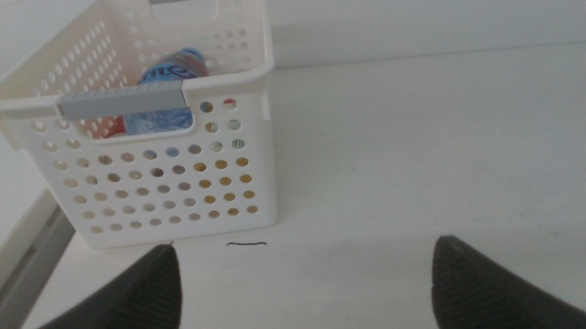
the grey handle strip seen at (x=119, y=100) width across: 16 millimetres
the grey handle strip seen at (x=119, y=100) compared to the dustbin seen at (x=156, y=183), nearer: the grey handle strip
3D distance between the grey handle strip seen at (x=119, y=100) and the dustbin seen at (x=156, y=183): 77 millimetres
